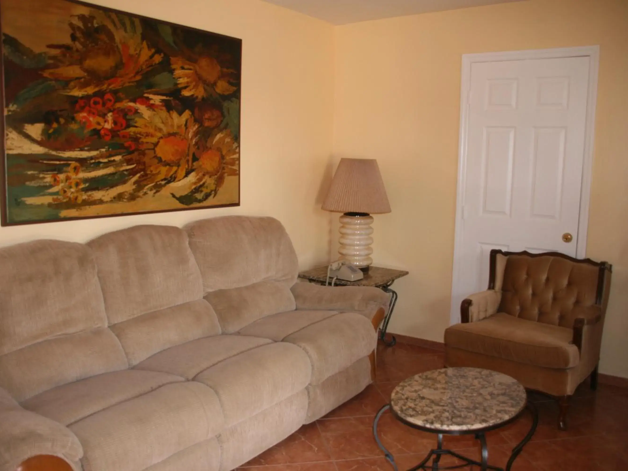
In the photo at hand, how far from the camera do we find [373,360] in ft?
12.5

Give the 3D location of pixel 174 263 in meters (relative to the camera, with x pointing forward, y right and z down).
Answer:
(3.23, -0.75, 0.15)

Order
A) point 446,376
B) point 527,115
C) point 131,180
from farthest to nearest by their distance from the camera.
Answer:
point 527,115, point 131,180, point 446,376

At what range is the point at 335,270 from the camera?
170 inches

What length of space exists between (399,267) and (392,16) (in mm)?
1922

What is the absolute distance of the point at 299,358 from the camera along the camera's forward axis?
119 inches

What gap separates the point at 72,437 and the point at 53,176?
1372 millimetres

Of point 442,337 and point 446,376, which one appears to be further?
point 442,337

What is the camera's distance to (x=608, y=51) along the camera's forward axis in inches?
150

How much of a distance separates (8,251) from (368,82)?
10.1 ft

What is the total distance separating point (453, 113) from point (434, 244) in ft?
3.20

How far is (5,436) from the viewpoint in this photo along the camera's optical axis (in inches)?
74.0

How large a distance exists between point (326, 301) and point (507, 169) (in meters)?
1.58

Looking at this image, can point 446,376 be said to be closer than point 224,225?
Yes

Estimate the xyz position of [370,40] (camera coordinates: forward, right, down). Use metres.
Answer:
(4.73, 0.44, -1.52)

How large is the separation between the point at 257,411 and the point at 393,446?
79cm

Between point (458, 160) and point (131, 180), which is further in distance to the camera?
point (458, 160)

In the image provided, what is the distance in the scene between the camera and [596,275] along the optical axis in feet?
12.2

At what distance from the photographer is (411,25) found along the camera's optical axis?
453 centimetres

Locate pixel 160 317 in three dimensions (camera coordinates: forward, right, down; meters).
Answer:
(3.08, -0.79, 0.42)

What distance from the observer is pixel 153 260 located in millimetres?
3122

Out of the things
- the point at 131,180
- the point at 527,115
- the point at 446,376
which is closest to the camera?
the point at 446,376

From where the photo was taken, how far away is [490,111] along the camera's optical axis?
4.25 metres
